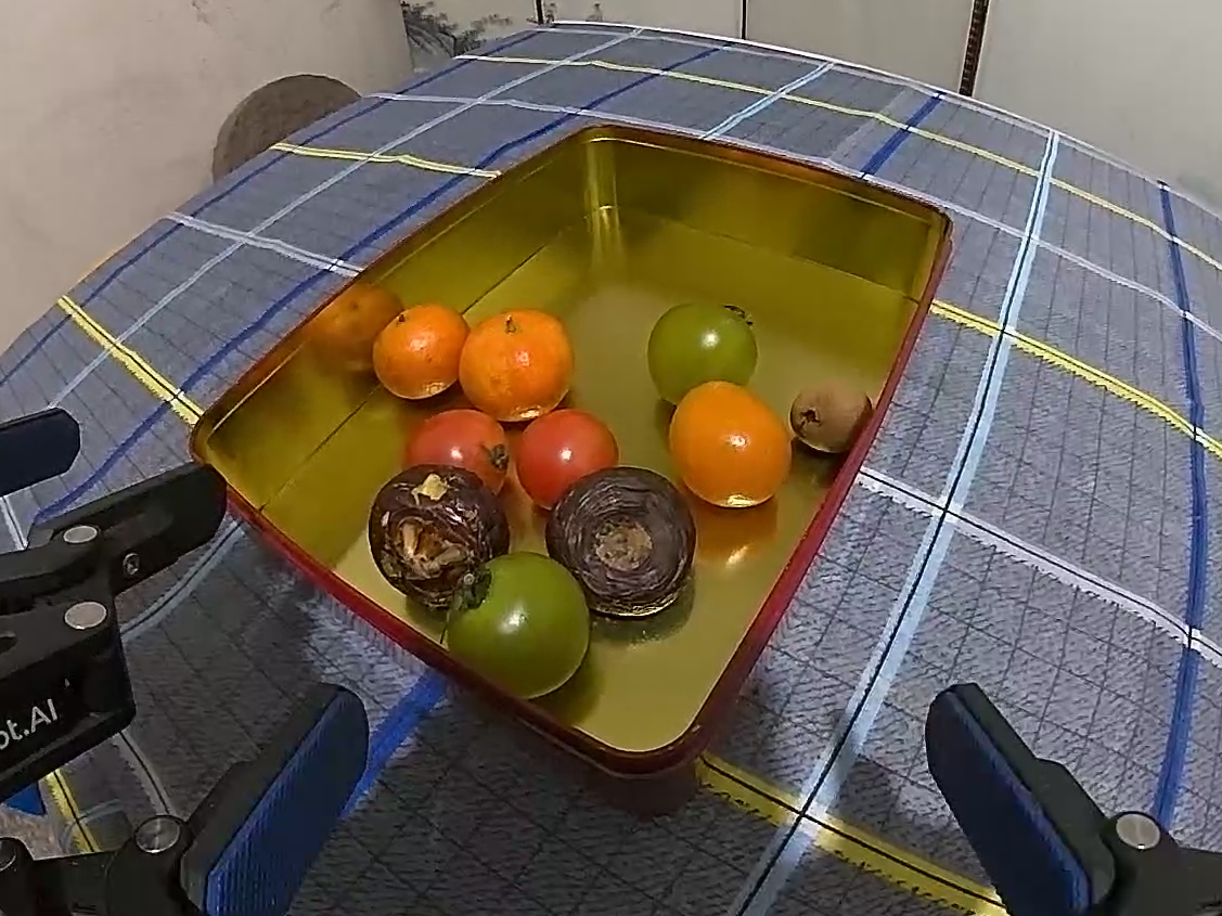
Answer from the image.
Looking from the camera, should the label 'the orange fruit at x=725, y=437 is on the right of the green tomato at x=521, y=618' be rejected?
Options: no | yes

no

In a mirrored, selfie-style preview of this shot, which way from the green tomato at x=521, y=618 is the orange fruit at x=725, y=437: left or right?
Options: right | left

left

